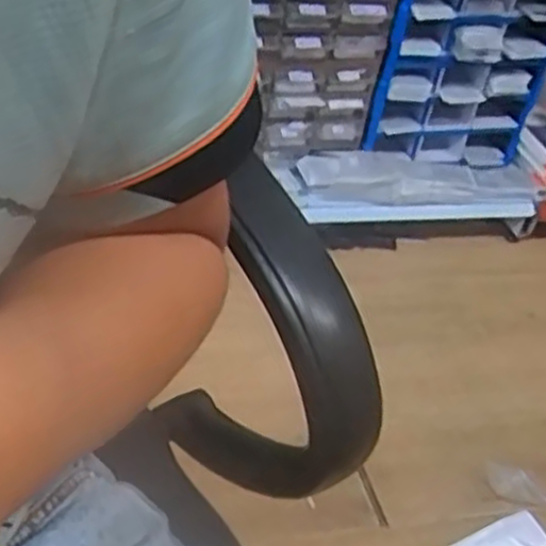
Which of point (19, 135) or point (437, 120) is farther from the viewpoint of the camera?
point (437, 120)

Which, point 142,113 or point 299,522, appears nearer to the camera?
point 142,113

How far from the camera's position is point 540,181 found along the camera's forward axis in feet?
5.945

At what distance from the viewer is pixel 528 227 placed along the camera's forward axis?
1.768 meters

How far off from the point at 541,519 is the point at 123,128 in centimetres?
109.8

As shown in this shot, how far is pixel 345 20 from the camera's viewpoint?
1.532m

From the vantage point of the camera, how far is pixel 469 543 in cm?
114.8

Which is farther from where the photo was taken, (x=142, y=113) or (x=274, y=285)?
(x=274, y=285)

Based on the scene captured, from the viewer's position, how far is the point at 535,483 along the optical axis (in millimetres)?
1234

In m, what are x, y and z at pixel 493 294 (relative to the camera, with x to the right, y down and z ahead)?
(0.435, 0.048, 1.638)

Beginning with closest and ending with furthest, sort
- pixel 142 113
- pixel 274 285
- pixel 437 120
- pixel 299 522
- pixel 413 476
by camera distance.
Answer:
pixel 142 113
pixel 274 285
pixel 299 522
pixel 413 476
pixel 437 120

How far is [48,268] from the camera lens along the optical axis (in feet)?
0.874

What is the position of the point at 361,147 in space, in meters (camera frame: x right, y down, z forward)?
(0.174, -0.247, 1.677)

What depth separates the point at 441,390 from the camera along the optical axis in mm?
1393

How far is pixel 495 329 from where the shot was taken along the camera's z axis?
153.9 cm

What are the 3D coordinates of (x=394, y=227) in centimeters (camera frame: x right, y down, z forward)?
(25.0, -9.0, 172.3)

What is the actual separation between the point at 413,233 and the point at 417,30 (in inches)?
15.82

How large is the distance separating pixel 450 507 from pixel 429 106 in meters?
0.863

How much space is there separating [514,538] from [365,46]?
0.955 meters

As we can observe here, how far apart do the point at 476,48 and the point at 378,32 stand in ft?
0.689

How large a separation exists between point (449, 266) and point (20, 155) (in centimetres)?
152.3

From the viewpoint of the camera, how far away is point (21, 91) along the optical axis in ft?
0.731

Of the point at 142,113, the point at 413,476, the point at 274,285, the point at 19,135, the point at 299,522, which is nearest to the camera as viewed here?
the point at 19,135
